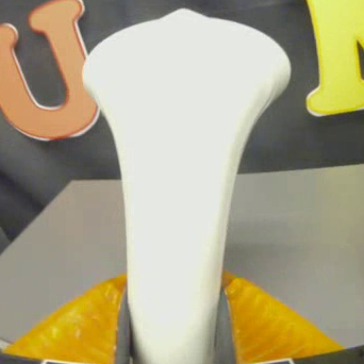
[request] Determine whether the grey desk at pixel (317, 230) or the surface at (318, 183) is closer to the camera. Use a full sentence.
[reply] Between the grey desk at pixel (317, 230) and the surface at (318, 183), the one more in the foreground is the grey desk at pixel (317, 230).
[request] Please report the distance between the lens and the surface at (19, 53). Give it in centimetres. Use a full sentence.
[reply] The camera sees the surface at (19, 53) at a depth of 57.6 cm.
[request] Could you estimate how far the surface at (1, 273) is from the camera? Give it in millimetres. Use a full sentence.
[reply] The estimated depth of the surface at (1, 273) from the camera is 357 mm.
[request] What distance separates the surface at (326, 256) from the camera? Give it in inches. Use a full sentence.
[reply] From where the picture was taken, the surface at (326, 256) is about 11.2 in away.
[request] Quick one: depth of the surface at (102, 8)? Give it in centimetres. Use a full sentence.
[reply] From the lens, the surface at (102, 8) is about 50.4 cm away.
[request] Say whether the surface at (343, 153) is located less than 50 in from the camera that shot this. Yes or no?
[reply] Yes.
